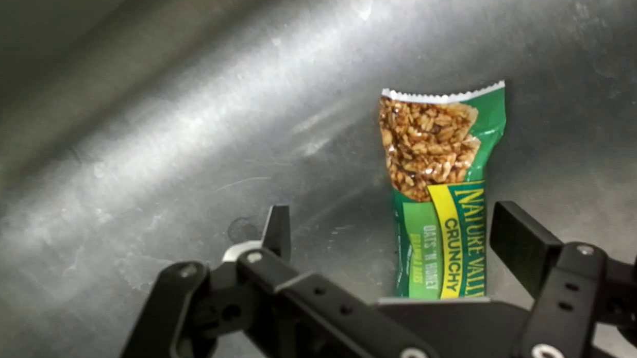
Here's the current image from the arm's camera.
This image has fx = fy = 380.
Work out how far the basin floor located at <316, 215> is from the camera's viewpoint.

19.4 centimetres

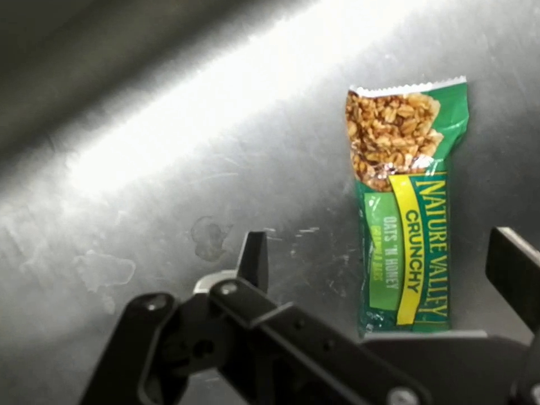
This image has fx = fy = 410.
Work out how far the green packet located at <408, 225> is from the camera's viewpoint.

16.8 centimetres

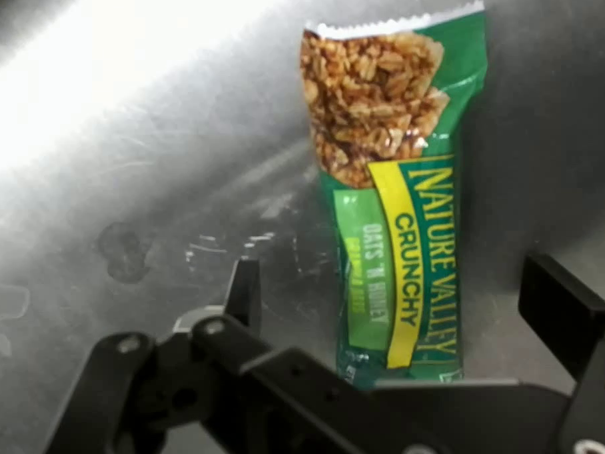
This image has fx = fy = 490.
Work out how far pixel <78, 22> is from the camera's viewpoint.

15.3 centimetres

